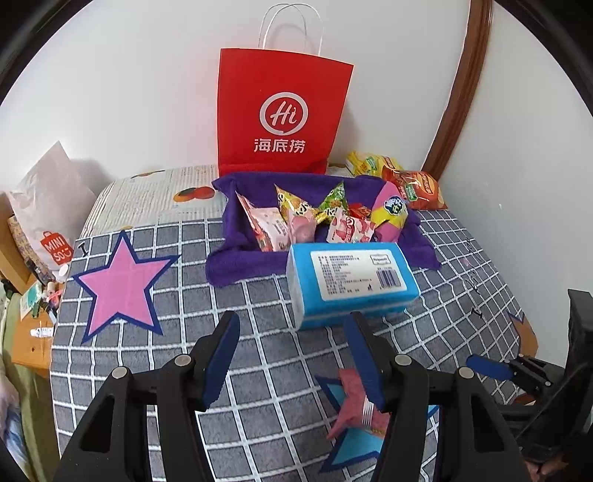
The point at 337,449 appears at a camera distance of 168 mm.
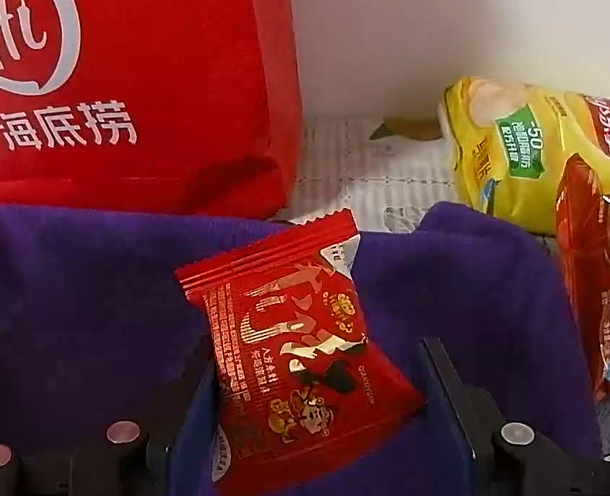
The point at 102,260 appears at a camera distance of 235 mm.
